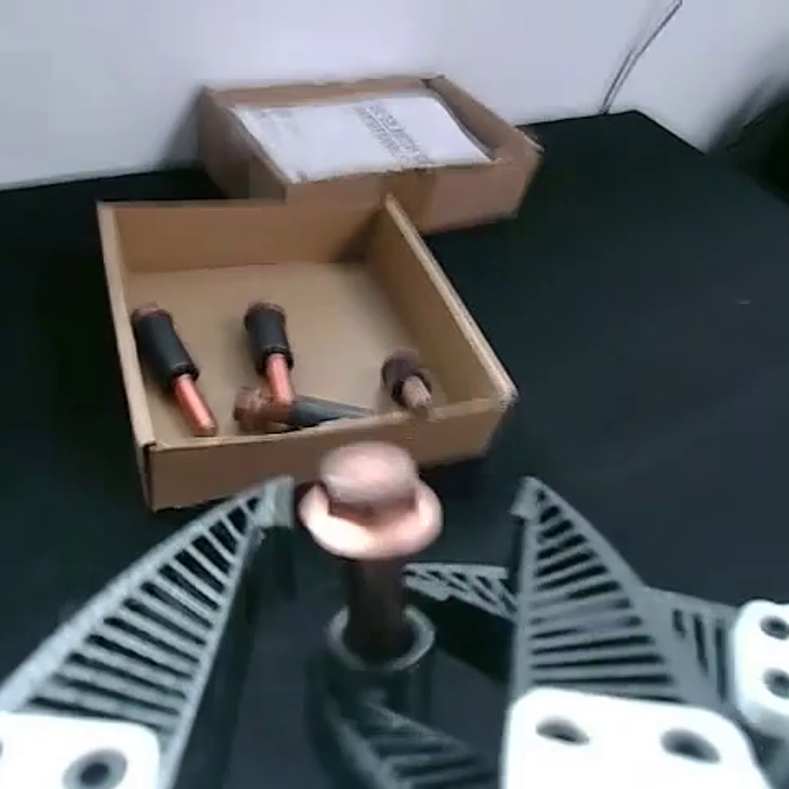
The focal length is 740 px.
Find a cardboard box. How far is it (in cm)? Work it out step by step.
Location: (444, 198)
Endpoints: (199, 154), (539, 154)
Apparent size = 539 - 199 = 340 px
True size ~ 21.8 cm
Depth = focal length * true size / apparent size = 740 * 21.8 / 340 = 47.4 cm
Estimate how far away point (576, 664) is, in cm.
8.1
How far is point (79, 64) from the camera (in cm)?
41.4
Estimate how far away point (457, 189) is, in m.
0.457
